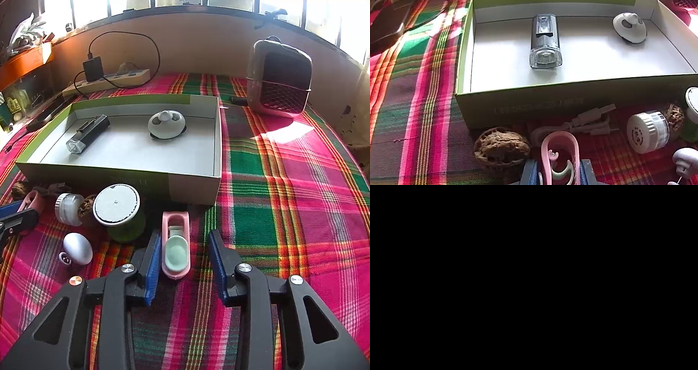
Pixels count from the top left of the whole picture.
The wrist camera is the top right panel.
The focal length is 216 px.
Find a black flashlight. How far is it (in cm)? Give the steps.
Location: (544, 40)
Edges: (531, 41), (559, 41)
Apparent span = 559 - 531 = 28 px
Physical span ≈ 2.4 cm
Distance = focal length × physical span / apparent span = 216 × 2.4 / 28 = 18.5 cm
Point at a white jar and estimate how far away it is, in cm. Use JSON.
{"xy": [648, 132], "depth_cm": 12.3}
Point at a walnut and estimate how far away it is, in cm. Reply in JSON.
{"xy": [501, 150], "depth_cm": 10.9}
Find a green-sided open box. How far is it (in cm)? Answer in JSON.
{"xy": [582, 97], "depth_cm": 14.1}
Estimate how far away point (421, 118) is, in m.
0.144
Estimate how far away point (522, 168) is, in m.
0.118
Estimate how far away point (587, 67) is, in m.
0.190
